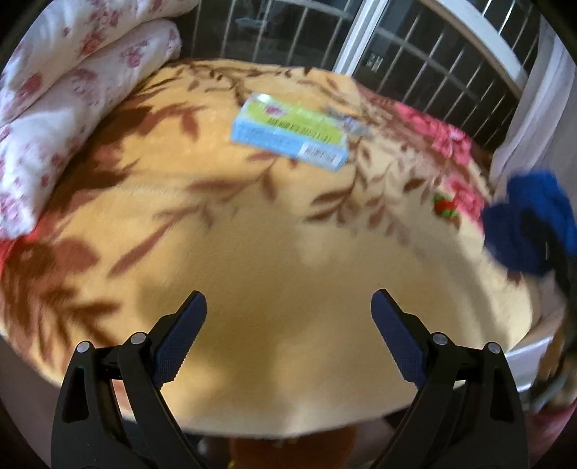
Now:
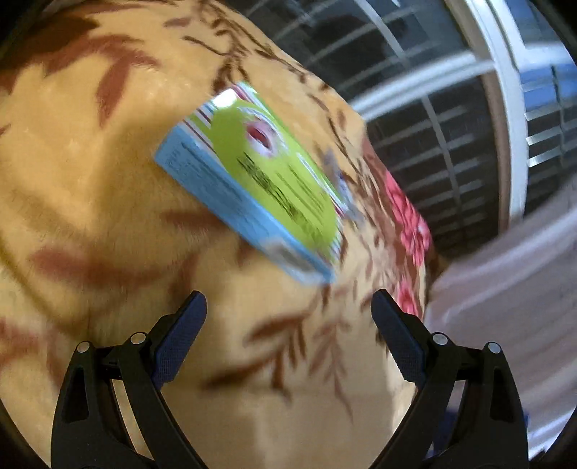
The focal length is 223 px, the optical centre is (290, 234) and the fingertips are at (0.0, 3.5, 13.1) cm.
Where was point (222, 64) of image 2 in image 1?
[235, 93]
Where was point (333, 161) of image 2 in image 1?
[334, 111]
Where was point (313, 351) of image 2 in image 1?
[369, 212]
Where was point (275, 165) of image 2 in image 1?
[290, 117]
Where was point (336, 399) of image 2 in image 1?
[403, 245]
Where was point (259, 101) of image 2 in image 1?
[269, 99]
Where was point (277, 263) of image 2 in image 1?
[316, 163]
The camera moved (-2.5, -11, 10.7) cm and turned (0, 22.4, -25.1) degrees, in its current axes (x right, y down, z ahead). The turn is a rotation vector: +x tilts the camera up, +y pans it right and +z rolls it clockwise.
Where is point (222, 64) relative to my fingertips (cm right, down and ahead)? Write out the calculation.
Same point in image 1: (235, 93)
Lens distortion: too large to triangulate
Depth by eye ≈ 16.7 cm
Right of the camera ≈ -6.8 cm
Down from the camera ≈ -17.1 cm
From the fingertips = (right, down, depth) - fingertips = (-6.8, -17.1, 16.7) - (0.0, 3.5, 13.1) = (-6.8, -20.6, 3.6) cm
Between the fingers? no
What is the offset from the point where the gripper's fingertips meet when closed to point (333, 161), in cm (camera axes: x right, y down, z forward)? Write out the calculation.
Same point in image 1: (334, 111)
Lens distortion: too large to triangulate
Depth by eye ≈ 28.2 cm
Right of the camera ≈ 5.7 cm
Down from the camera ≈ -9.8 cm
From the fingertips = (right, down, depth) - fingertips = (5.7, -9.8, 28.2) - (0.0, 3.5, 13.1) = (5.7, -13.3, 15.1) cm
Between the fingers? no
